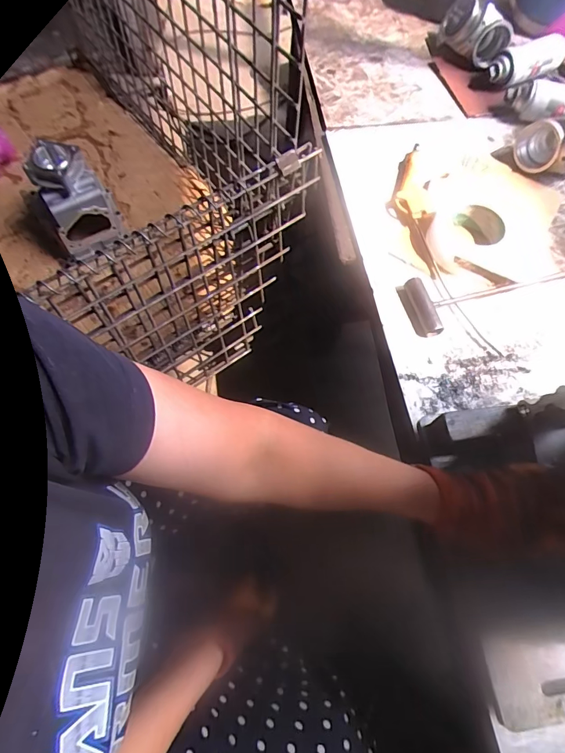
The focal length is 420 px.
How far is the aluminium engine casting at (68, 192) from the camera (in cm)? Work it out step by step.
Edges: (36, 139), (107, 248)
True size ~ 27.4 cm
Size in pixels = sqrt((107 - 36)**2 + (248 - 139)**2) = 130 px
Depth = focal length * true size / size in pixels = 420 * 27.4 / 130 = 88.5 cm
